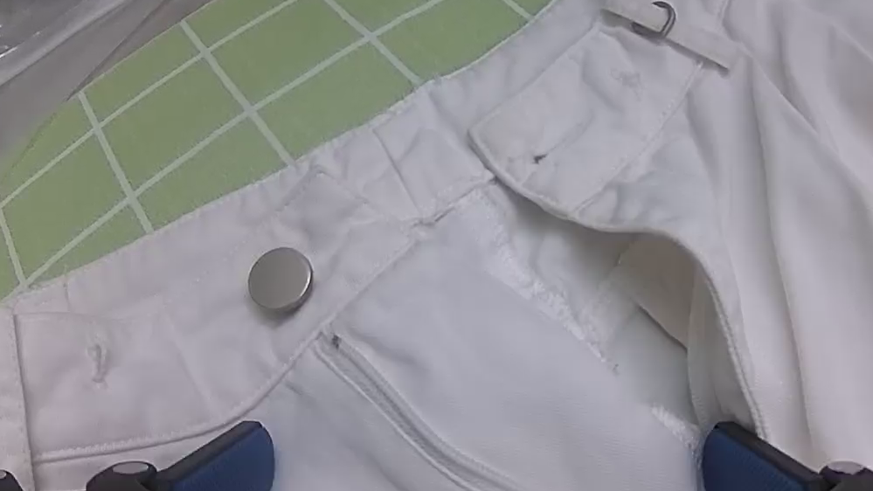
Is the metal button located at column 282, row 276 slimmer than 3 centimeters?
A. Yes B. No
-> A.
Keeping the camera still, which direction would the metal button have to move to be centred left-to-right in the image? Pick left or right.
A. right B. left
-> A.
